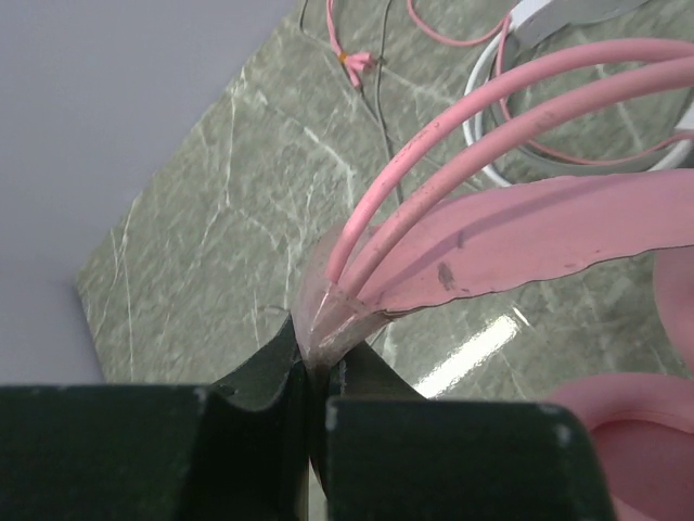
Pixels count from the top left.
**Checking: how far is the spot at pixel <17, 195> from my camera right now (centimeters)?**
57.1 centimeters, roughly.

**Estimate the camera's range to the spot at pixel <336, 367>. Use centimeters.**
Roughly 9.2 centimeters from the viewpoint.

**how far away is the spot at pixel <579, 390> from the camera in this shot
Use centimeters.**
Maybe 20.4 centimeters.

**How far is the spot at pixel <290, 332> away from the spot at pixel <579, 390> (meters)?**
Roughly 0.163 meters.

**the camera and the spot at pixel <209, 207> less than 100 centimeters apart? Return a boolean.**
true

